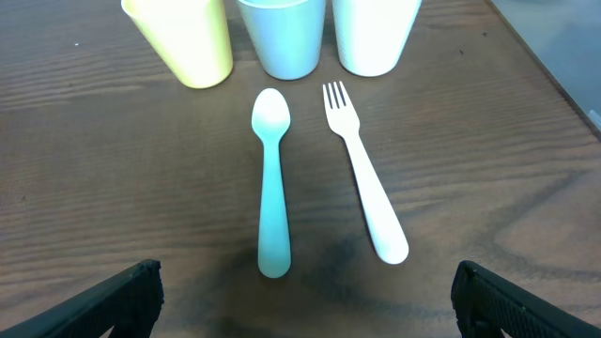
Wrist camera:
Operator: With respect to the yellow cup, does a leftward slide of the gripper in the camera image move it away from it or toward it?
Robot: toward it
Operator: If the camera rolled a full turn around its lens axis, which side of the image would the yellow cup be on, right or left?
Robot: left
